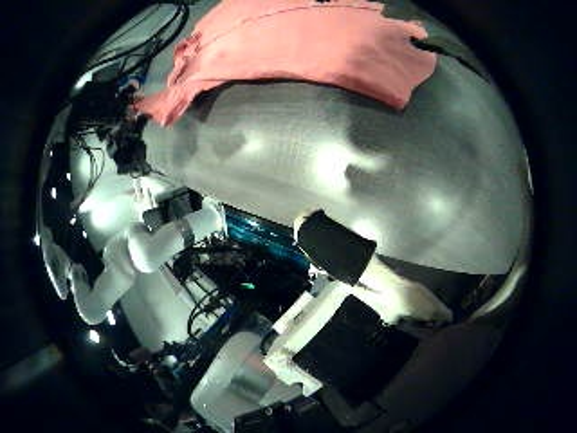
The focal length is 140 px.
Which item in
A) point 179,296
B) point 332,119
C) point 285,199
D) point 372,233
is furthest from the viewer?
point 179,296

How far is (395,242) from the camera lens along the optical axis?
0.165 m

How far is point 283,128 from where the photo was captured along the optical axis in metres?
0.181

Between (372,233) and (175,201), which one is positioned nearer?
(372,233)

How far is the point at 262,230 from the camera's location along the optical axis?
409 millimetres

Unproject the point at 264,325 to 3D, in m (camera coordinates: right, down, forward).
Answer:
(-0.049, 0.283, 0.278)

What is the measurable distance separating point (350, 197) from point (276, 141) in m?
0.137

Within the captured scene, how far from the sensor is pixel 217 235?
521 mm

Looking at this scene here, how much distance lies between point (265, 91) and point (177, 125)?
324 millimetres

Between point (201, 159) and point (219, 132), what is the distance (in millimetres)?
96

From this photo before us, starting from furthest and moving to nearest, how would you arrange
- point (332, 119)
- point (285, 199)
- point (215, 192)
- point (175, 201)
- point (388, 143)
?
1. point (175, 201)
2. point (215, 192)
3. point (285, 199)
4. point (332, 119)
5. point (388, 143)

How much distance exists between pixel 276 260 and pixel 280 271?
0.039m

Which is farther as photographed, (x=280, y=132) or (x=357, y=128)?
(x=280, y=132)

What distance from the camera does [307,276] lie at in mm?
400

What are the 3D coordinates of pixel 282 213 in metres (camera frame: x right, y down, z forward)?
(-0.003, 0.001, 0.241)

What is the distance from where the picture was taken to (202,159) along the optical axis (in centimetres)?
28.9

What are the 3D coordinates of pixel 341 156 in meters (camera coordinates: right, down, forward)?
(0.076, -0.074, 0.162)

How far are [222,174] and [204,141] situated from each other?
0.314ft

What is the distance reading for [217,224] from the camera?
46.0 cm

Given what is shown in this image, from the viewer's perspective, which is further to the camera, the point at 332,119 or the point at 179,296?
the point at 179,296

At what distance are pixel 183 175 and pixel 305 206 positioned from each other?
397mm

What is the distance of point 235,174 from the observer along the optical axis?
257 mm

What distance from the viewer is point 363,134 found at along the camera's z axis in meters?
0.138
